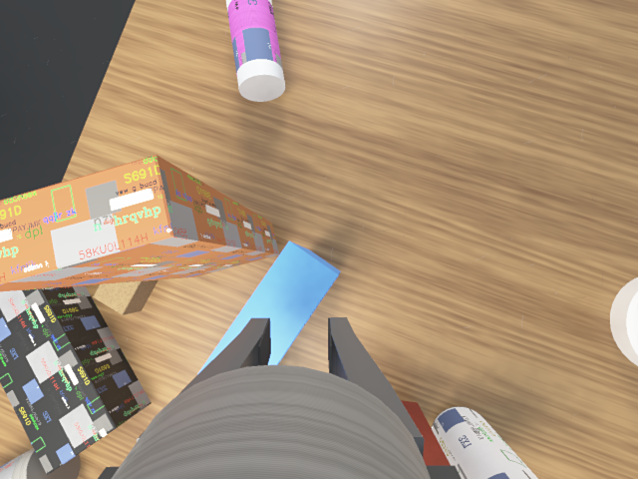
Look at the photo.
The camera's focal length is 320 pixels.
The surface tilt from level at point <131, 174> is 0°.
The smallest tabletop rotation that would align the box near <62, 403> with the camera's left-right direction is 56°.
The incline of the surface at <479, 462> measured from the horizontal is 90°.
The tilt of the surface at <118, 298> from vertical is 90°.
